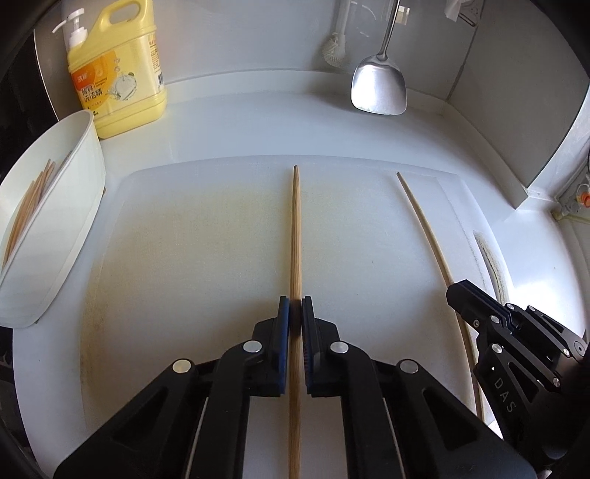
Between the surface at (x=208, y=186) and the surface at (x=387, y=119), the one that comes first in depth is the surface at (x=208, y=186).
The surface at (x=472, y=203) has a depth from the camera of 0.206 meters.
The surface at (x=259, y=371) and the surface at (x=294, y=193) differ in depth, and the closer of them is the surface at (x=259, y=371).
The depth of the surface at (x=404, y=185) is 0.195 meters.
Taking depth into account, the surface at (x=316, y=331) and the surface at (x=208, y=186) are 0.148 meters apart.
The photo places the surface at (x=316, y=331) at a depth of 0.085 meters.
